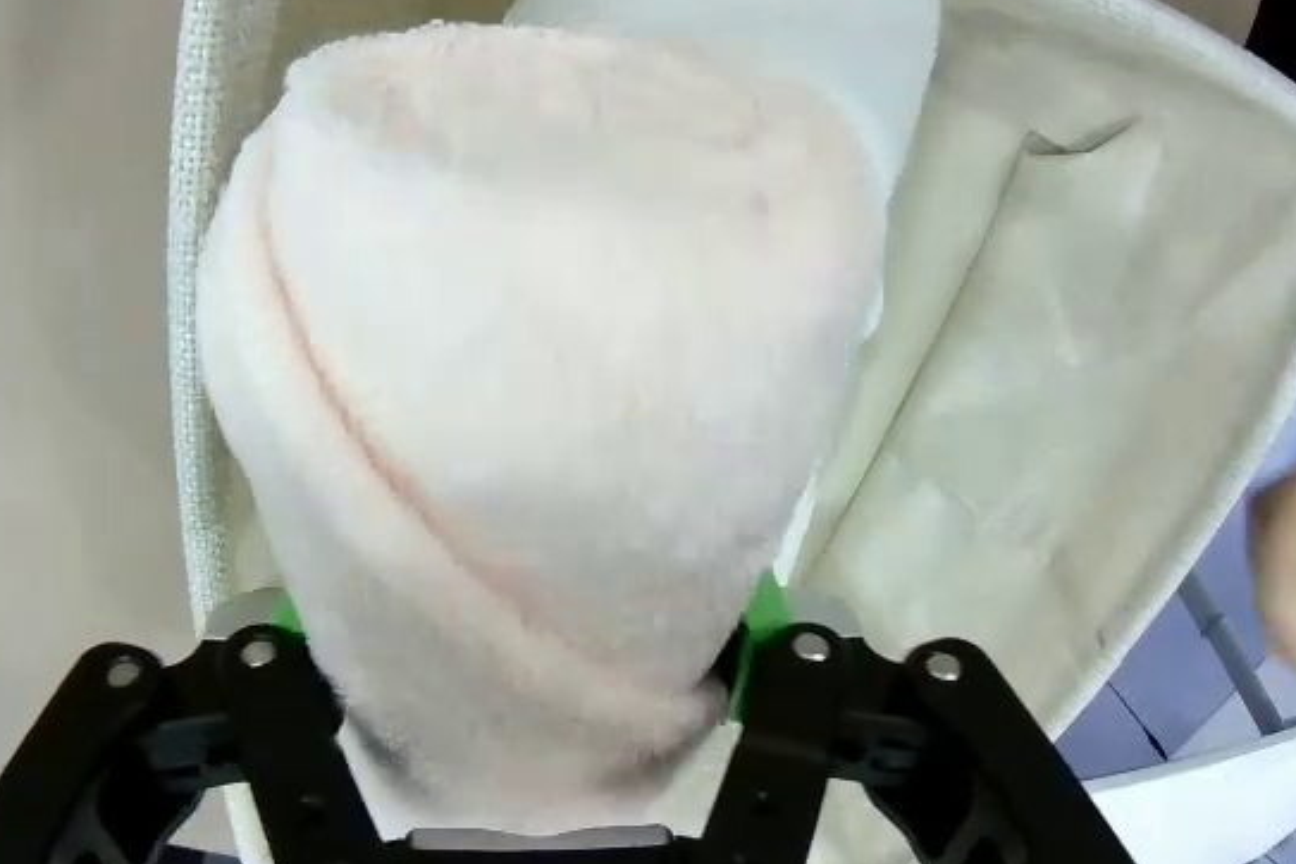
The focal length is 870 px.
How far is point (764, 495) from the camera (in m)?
0.091
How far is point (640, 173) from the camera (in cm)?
8.9
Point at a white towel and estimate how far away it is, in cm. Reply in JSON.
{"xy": [535, 282], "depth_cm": 8.5}
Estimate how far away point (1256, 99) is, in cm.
11.0
